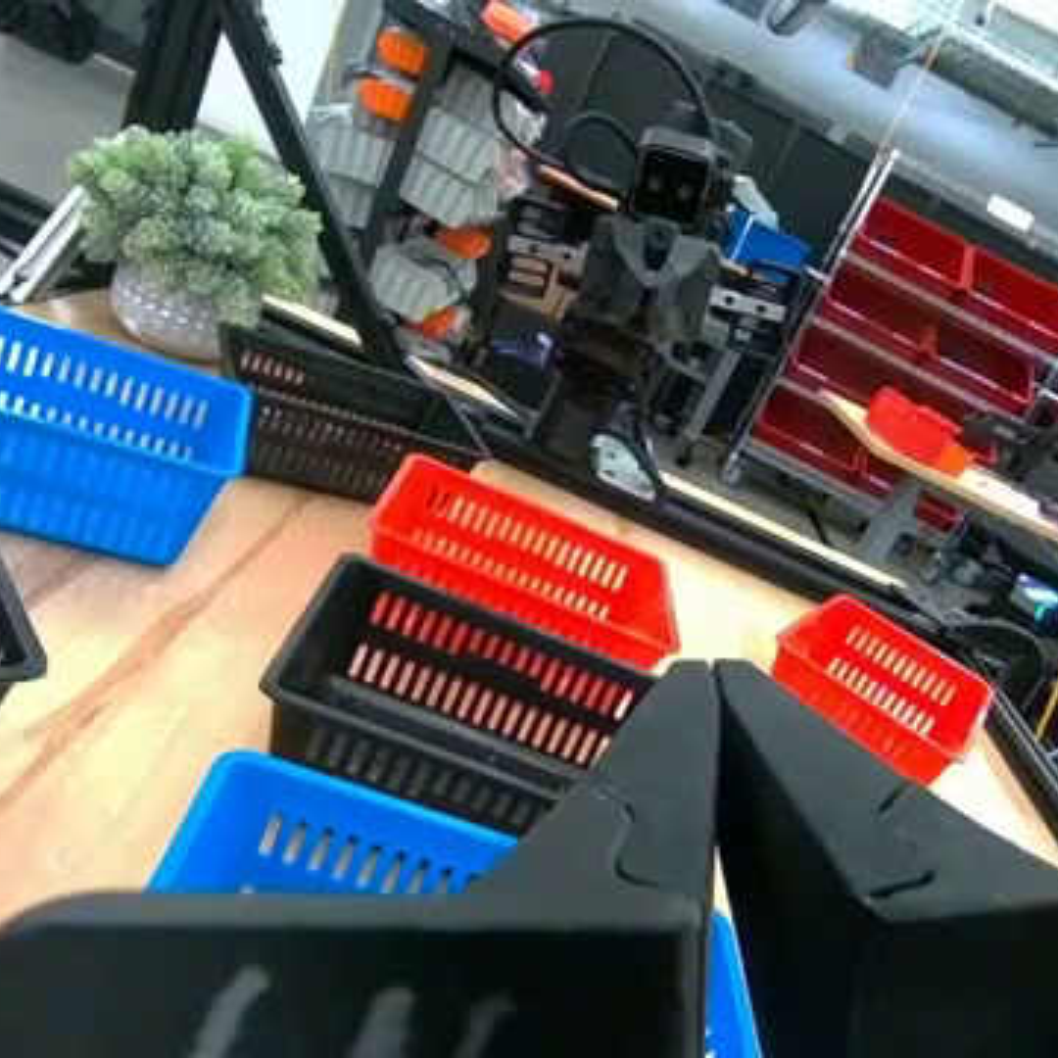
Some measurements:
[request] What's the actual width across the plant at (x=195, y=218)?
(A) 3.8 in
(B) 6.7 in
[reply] A
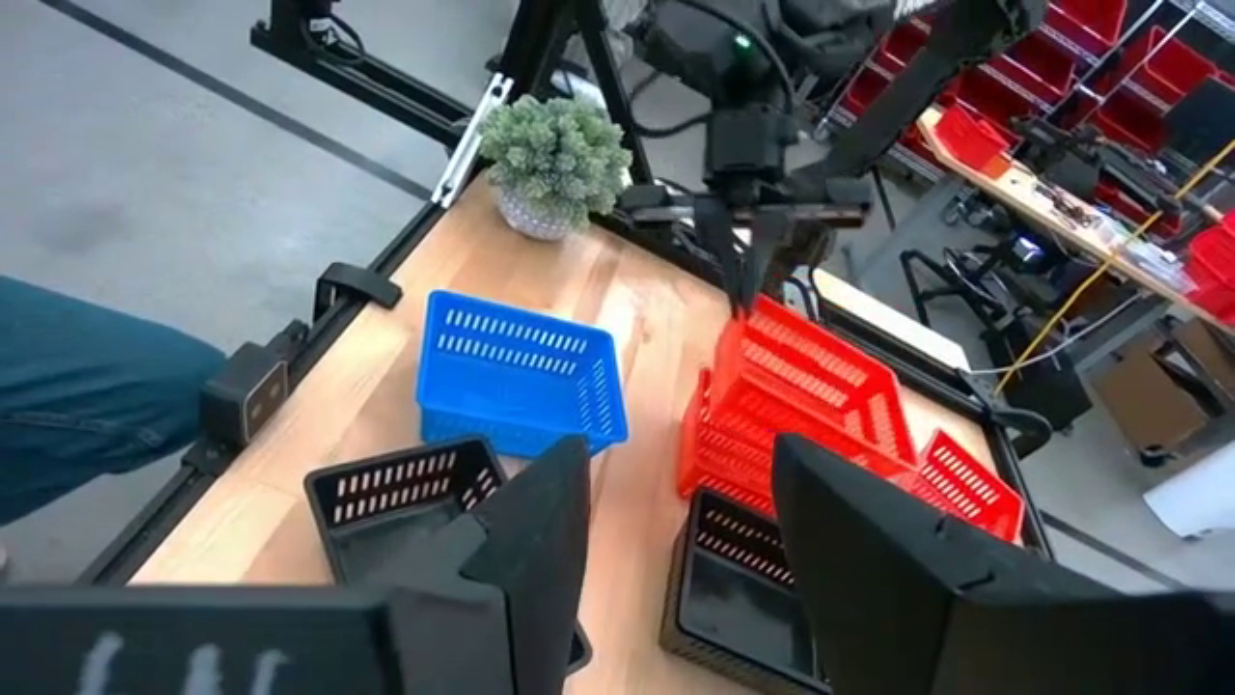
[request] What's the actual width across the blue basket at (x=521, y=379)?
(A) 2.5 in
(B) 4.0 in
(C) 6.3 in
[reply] C
